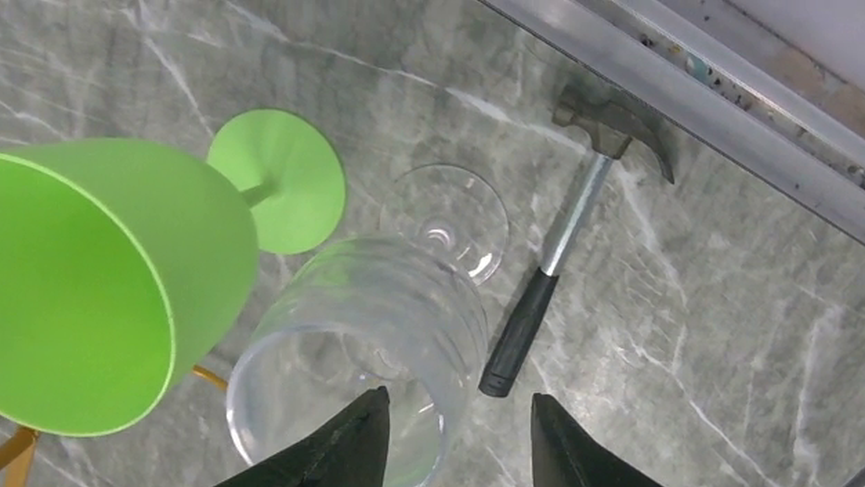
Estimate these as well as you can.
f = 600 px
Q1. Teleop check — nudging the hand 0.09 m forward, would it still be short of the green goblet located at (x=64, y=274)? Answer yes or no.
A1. no

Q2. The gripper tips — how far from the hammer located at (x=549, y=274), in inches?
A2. about 6.6 in

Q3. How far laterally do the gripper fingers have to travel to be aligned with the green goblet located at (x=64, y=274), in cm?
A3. 13.5 cm to the left

